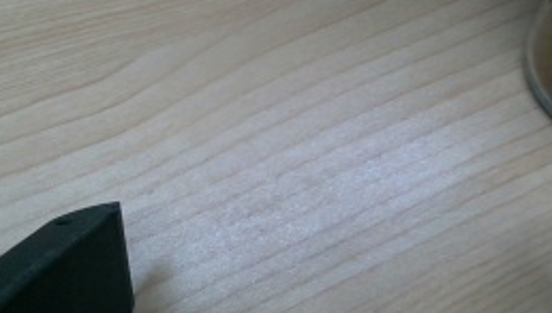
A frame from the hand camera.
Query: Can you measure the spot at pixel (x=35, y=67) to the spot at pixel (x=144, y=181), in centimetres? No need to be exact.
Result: 3
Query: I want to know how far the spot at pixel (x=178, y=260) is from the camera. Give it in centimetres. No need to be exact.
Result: 6
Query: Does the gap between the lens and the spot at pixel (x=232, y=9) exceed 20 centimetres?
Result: no
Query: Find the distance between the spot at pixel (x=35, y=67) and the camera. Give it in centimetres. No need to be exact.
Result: 7
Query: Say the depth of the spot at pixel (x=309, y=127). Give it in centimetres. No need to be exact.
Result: 7
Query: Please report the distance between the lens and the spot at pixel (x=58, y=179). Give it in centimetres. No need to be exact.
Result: 6
